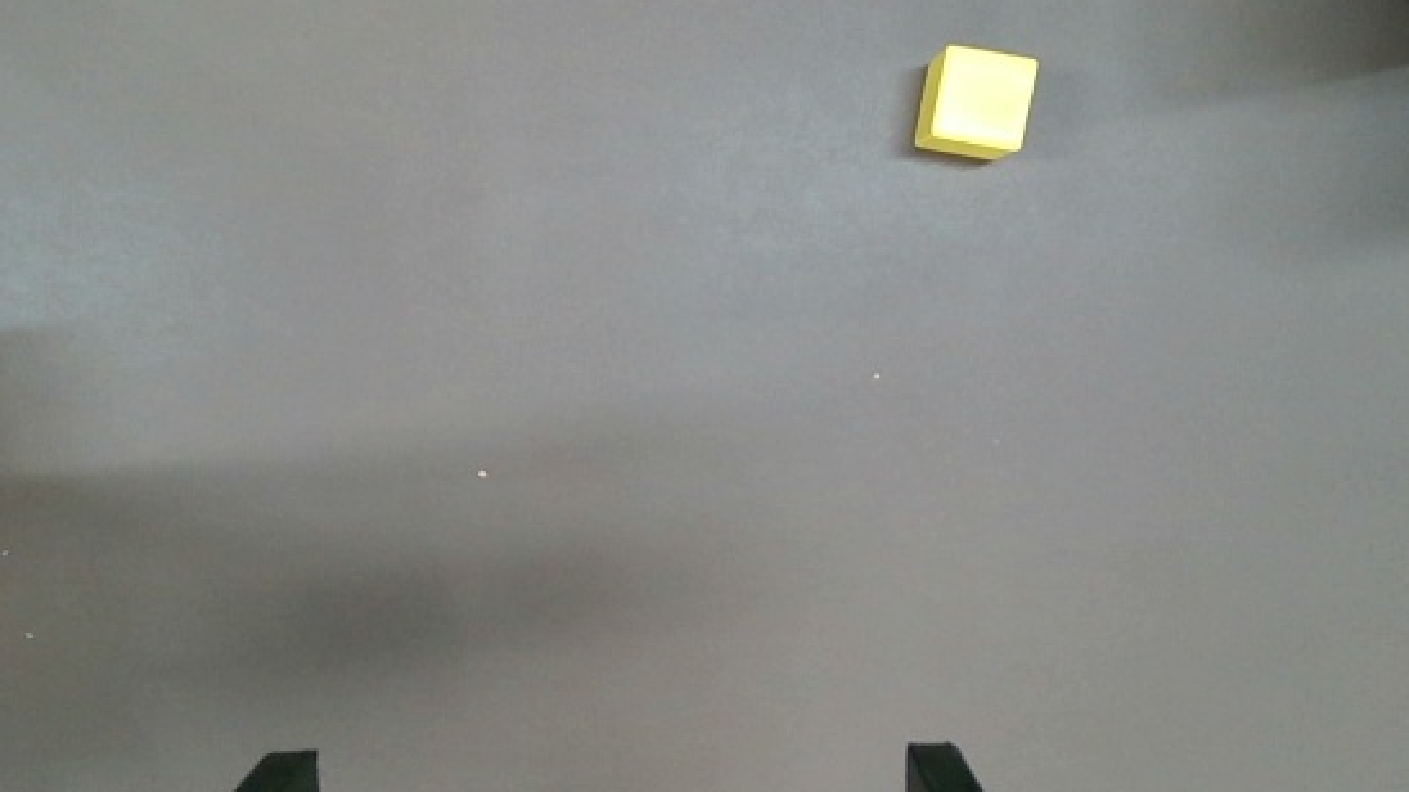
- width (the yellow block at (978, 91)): 5.5 cm
